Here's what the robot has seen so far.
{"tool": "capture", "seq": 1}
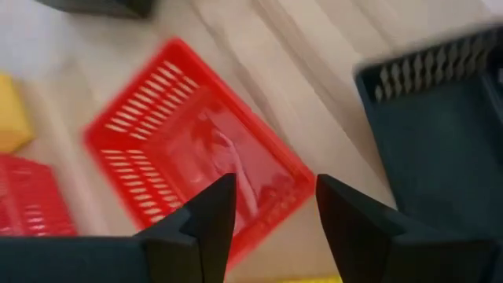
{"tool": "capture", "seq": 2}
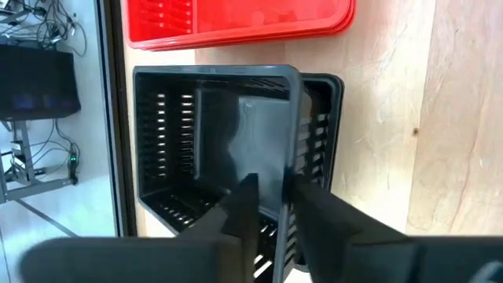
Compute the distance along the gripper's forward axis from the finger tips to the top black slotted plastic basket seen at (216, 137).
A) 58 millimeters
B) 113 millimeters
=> B
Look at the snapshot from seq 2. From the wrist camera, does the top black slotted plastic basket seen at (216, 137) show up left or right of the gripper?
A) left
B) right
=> A
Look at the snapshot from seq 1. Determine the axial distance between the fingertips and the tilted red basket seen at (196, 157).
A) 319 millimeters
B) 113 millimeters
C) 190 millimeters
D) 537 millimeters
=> B
